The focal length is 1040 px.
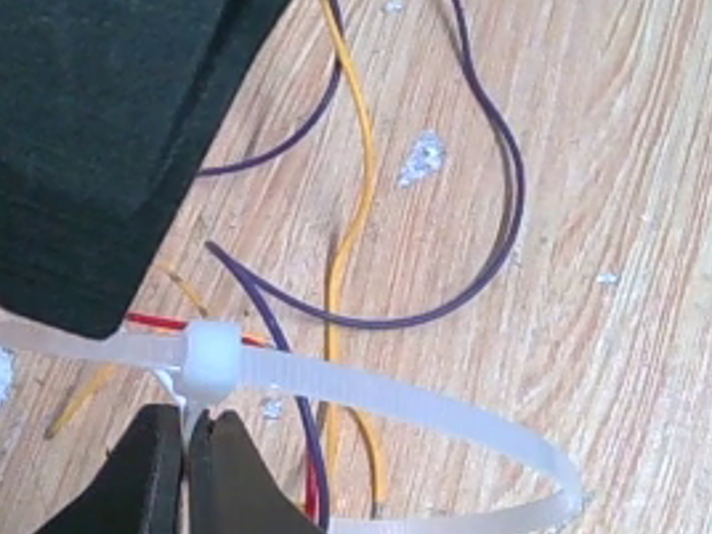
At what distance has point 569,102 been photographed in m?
0.280

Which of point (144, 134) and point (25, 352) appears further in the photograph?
point (25, 352)

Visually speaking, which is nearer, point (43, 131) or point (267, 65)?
point (43, 131)

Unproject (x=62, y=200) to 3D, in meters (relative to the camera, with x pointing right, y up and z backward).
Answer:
(-0.024, 0.005, -0.082)

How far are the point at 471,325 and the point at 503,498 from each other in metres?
0.041

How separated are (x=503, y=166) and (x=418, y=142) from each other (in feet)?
0.071

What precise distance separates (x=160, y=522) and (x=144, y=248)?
2.7 cm

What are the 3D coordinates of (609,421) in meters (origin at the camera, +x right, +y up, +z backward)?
(0.056, -0.035, -0.245)

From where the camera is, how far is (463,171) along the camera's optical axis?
26.7cm

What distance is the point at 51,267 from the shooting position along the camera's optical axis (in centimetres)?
8.5

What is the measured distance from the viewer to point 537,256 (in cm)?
26.0

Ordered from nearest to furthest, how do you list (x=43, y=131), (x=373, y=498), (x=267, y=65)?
(x=43, y=131) < (x=373, y=498) < (x=267, y=65)

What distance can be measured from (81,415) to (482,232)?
106 millimetres

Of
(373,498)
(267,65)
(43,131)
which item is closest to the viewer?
(43,131)

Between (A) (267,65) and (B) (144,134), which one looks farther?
(A) (267,65)

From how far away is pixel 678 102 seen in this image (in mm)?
284

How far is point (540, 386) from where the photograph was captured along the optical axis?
0.246 m

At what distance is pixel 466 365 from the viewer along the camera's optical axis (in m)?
0.246

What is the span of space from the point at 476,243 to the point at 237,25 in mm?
179

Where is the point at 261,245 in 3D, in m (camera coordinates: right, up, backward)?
(-0.023, 0.005, -0.251)

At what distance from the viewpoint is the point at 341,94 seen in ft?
0.890

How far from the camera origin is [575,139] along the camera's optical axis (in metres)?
0.275
